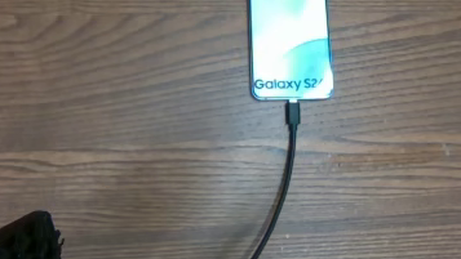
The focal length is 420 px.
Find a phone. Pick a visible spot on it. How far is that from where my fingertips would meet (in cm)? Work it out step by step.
Where the fingertips would meet: pixel (259, 236), depth ≈ 9.5 cm
Phone: pixel (292, 74), depth ≈ 38.6 cm
Forward = object depth − fingertip depth = 38.6 − 9.5 = 29.1 cm
Right of the fingertips ≈ 2.8 cm
Down from the fingertips ≈ -4.7 cm
Distance = √(forward² + right² + down²) = √(29.1² + 2.8² + (-4.7)²) = 29.6 cm
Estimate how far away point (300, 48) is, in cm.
39.2
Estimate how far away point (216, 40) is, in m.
0.392
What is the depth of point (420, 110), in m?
0.402
